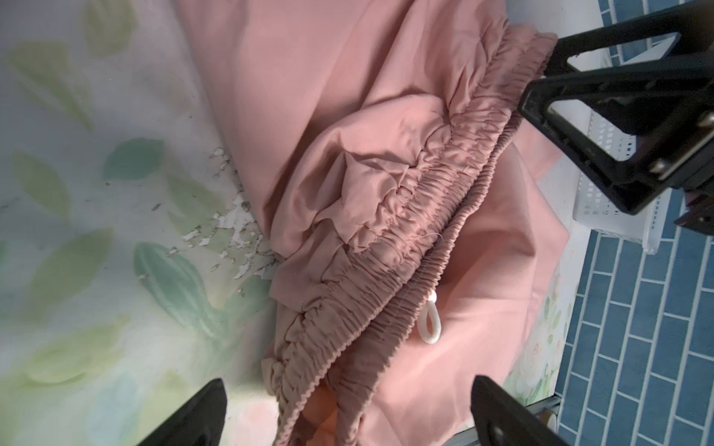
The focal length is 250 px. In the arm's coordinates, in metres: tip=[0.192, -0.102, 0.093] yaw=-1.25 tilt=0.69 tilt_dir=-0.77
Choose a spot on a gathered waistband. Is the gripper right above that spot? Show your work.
Gathered waistband: pixel (444, 216)
Spot straight below the gripper: (266, 308)
Error right in the image ≈ 0.080 m
Error up in the image ≈ 0.056 m
Image right, in the arm's axes = (cos(yaw), sin(yaw)) = (cos(-1.25), sin(-1.25)) = (0.315, -0.949)
Image up, in the arm's axes = (-sin(yaw), cos(yaw)) = (0.949, 0.315)
Move = error right × image right + error up × image up = 0.080 × (0.315, -0.949) + 0.056 × (0.949, 0.315) = (0.078, -0.058) m
Target = tip + move = (0.192, -0.102) + (0.078, -0.058) = (0.270, -0.160) m
Length of the move = √(0.078² + (-0.058)²) = 0.097 m
Lined up (within 0.02 m)? 0.097 ≥ 0.02, so no
